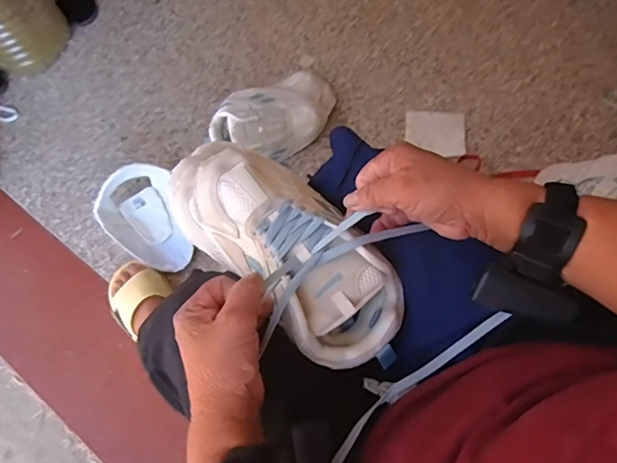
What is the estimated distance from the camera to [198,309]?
363mm

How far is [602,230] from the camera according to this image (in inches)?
12.29

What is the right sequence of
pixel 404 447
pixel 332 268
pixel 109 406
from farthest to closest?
pixel 109 406 → pixel 332 268 → pixel 404 447

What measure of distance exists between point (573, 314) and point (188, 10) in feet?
3.74

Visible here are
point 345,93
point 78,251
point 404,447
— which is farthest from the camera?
point 345,93

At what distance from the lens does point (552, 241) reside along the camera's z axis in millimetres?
325

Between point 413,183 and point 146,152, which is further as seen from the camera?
point 146,152

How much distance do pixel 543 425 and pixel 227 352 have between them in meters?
0.20

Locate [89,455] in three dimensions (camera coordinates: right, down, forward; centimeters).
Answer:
(-36.0, 36.8, 81.0)

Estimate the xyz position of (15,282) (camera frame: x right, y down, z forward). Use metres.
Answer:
(-0.559, 0.098, 0.952)

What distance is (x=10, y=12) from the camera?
1.00m

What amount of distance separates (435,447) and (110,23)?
3.948 feet

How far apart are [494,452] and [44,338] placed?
33.77 inches

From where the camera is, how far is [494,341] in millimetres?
392

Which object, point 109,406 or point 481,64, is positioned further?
point 481,64

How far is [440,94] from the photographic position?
102.5 centimetres

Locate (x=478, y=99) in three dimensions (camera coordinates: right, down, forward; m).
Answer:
(0.356, -0.275, 1.014)

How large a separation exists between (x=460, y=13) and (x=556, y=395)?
1033 mm

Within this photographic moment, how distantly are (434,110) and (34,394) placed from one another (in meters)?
0.93

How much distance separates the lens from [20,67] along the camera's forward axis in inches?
43.56

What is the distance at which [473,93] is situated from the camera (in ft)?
3.34

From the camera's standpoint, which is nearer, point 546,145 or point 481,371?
point 481,371

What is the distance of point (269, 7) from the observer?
3.844 ft
